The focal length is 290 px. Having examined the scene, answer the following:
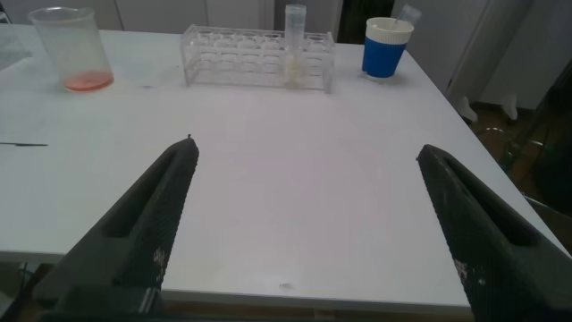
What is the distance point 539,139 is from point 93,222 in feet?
6.23

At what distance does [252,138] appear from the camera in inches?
14.79

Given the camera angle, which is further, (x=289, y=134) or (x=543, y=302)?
(x=289, y=134)

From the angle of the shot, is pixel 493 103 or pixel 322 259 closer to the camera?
pixel 322 259

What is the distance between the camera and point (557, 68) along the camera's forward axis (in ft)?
5.34

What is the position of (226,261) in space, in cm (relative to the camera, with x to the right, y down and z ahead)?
(-4.8, 8.2, 24.4)

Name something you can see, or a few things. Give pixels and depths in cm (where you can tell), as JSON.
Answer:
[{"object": "white test tube", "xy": [294, 45], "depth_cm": 45.0}, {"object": "beaker", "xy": [74, 49]}]

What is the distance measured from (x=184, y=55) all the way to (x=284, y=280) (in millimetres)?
376

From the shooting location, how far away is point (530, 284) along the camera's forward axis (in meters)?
0.06

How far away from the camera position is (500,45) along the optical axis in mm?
1575

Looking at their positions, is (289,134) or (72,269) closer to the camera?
(72,269)

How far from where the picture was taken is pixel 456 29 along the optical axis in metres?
1.39

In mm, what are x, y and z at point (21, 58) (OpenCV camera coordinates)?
(-479, -193, 524)

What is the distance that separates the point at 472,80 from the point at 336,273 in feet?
5.99

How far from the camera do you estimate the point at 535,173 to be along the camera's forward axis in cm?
134.7

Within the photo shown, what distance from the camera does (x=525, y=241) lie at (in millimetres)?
76

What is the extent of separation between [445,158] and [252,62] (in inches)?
16.87

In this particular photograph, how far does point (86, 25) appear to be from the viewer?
40.6 centimetres
